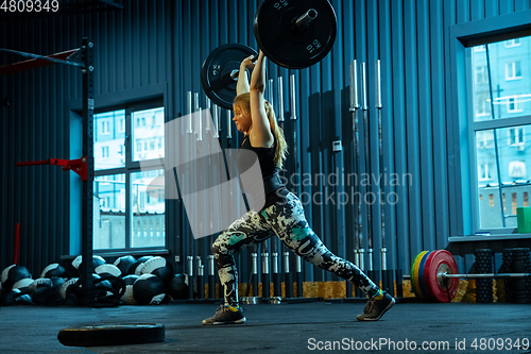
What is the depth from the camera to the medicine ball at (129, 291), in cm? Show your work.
Edge pixels: (131, 274), (128, 304)
True span across the line of sight ≈ 28.2 cm
Span in the image = sqrt((131 - 128)^2 + (304 - 274)^2) = 30 px
Focal length ≈ 620 px
Distance = focal length * true span / span in the image = 620 * 28.2 / 30 = 582.8 cm
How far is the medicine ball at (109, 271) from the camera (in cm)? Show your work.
Edge pixels: (95, 272), (120, 270)
True span across the line of sight ≈ 25.6 cm
Span in the image = sqrt((120 - 95)^2 + (272 - 270)^2) = 25 px
Distance = focal length * true span / span in the image = 620 * 25.6 / 25 = 634.9 cm
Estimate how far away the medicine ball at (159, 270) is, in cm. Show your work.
Edge pixels: (144, 263), (172, 275)
True span across the line of sight ≈ 30.7 cm
Span in the image = sqrt((172 - 144)^2 + (275 - 263)^2) = 30 px
Distance = focal length * true span / span in the image = 620 * 30.7 / 30 = 634.5 cm
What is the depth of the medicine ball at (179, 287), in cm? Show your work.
Edge pixels: (177, 273), (177, 299)
True span across the line of sight ≈ 25.7 cm
Span in the image = 299 - 273 = 26 px
Distance = focal length * true span / span in the image = 620 * 25.7 / 26 = 612.8 cm
